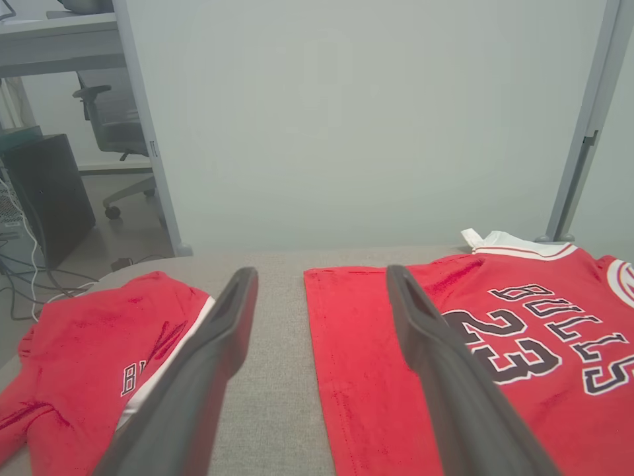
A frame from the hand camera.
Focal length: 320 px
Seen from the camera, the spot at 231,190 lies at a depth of 82.3 centimetres.
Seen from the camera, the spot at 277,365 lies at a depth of 30.2 centimetres.
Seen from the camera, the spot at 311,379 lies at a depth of 28.5 centimetres.
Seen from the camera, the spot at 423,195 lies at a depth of 80.4 centimetres.
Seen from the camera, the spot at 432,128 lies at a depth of 73.8 centimetres.
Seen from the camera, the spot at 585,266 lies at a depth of 41.9 centimetres.
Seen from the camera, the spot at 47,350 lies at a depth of 30.4 centimetres.
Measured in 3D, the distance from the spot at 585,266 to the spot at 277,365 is 43.0 centimetres.
